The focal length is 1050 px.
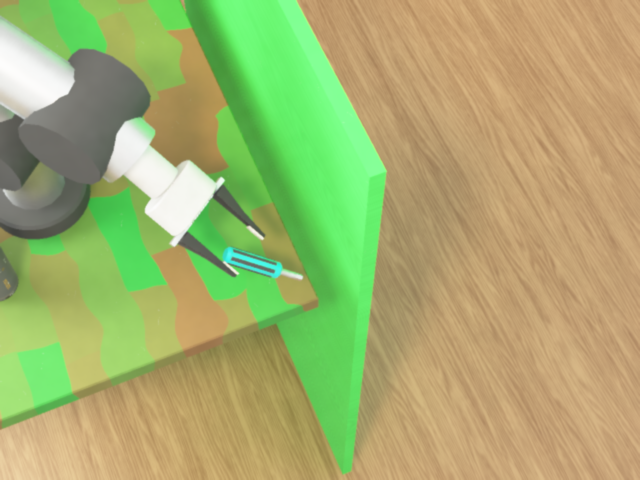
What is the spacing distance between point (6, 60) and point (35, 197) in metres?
0.281

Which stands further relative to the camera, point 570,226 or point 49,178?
point 570,226

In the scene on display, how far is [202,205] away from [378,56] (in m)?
1.563

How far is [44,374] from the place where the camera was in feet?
4.368

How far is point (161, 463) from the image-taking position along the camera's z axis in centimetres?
221.9

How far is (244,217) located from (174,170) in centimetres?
10.8

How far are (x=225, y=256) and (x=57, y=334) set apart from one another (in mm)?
258

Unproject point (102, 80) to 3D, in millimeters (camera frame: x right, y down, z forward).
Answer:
(-244, -179, 1171)

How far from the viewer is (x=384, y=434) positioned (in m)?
2.251

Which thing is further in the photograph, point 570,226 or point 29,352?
point 570,226

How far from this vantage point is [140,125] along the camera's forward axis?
1.206 metres

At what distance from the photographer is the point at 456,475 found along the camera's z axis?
2.210 meters

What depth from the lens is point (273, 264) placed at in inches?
51.32

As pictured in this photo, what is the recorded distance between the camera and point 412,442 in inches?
88.31

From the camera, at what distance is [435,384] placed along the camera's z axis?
7.559ft

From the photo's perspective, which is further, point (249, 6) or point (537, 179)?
point (537, 179)

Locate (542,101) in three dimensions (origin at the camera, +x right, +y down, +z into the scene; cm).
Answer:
(56.6, -35.2, 265.7)
